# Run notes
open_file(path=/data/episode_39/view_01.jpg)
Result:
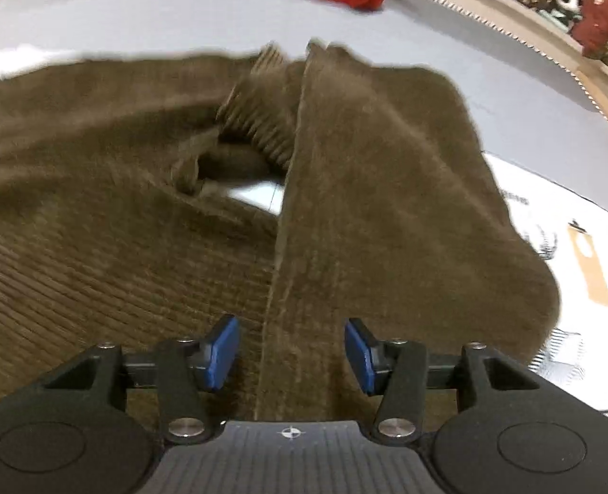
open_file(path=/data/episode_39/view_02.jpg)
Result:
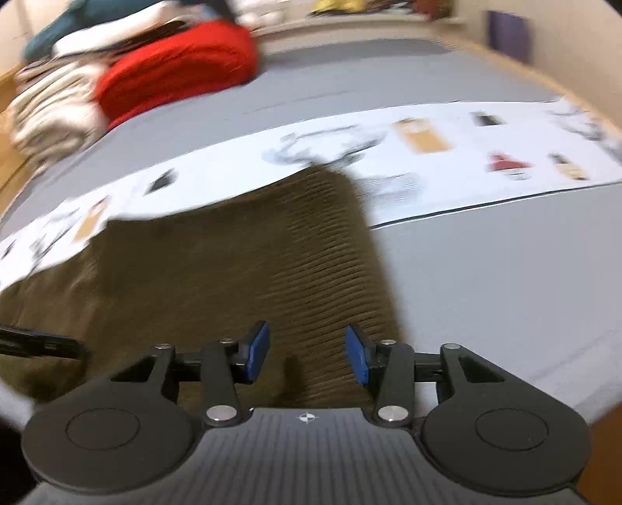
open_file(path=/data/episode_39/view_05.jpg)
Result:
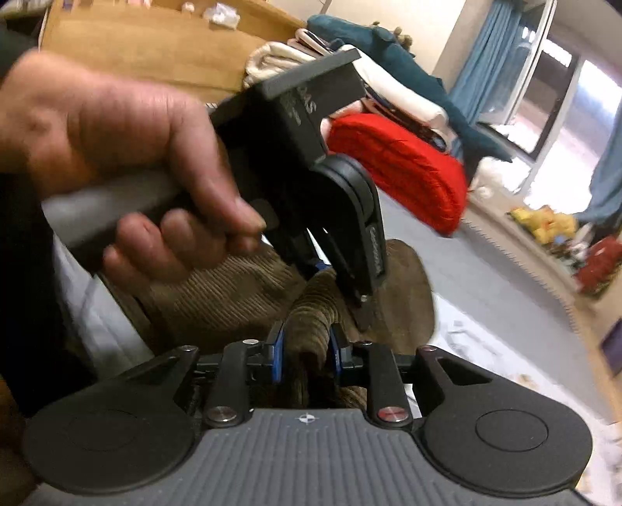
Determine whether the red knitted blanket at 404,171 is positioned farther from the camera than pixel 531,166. No
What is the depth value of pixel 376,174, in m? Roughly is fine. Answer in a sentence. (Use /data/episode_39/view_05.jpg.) The z-distance from the camera to pixel 376,174 is 1.02 metres.
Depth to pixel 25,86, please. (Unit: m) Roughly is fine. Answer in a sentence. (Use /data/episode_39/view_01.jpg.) In camera coordinates, pixel 25,86 has a depth of 0.28 metres.
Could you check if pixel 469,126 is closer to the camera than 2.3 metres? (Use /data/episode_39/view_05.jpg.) Yes
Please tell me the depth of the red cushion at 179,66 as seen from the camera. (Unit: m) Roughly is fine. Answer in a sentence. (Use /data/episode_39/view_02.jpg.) In camera coordinates, the red cushion at 179,66 has a depth of 0.69 metres.
